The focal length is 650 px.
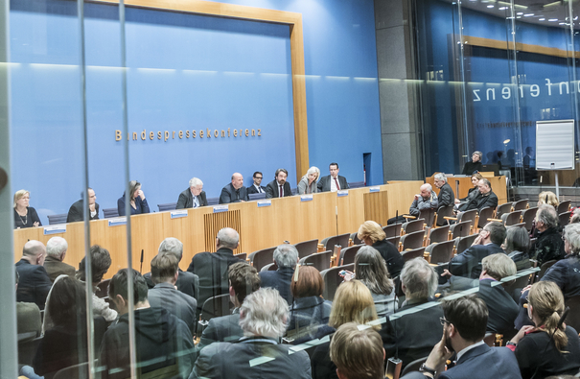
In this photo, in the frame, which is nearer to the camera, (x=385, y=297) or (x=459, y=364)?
(x=459, y=364)

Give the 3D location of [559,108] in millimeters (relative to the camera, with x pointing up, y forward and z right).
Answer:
(1630, 12826, 5430)

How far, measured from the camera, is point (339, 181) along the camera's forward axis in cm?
1050

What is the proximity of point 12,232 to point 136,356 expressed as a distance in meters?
0.52

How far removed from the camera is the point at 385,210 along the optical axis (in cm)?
958

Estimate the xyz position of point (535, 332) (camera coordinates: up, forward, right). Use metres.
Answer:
(-0.74, 3.42, 1.29)

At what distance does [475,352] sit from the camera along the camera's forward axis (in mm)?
2996

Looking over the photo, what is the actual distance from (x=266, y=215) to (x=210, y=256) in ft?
8.78

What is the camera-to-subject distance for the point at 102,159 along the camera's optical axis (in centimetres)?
165

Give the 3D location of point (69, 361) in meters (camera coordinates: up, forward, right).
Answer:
(-0.43, 1.69, -0.56)

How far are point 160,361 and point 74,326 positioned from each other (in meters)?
0.26

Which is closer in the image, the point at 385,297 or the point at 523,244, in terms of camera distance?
the point at 385,297

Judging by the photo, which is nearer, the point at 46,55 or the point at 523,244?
the point at 46,55

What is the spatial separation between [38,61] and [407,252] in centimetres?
442

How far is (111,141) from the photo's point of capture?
1.64m

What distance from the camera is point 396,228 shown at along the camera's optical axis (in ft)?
23.7

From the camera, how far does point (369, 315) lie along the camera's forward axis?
3.53 m

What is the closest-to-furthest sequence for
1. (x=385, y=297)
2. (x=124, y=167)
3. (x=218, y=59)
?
1. (x=124, y=167)
2. (x=385, y=297)
3. (x=218, y=59)

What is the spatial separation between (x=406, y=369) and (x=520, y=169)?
1116cm

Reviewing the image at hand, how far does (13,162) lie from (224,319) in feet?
4.16

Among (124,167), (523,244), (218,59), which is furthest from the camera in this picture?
(218,59)

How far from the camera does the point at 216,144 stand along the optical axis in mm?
7690

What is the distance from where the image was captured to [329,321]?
3.58 meters
